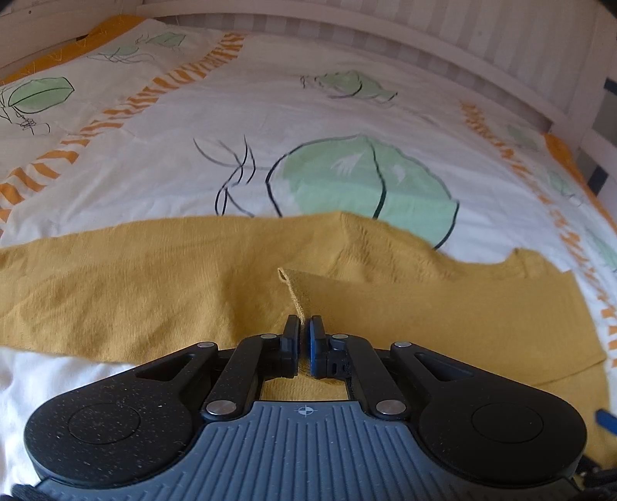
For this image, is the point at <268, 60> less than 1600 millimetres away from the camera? Yes.
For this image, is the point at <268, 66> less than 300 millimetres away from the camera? No.
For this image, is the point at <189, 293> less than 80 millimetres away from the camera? No.
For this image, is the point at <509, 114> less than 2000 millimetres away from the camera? Yes.
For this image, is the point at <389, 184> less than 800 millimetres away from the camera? Yes.
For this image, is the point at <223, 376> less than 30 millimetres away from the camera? No.
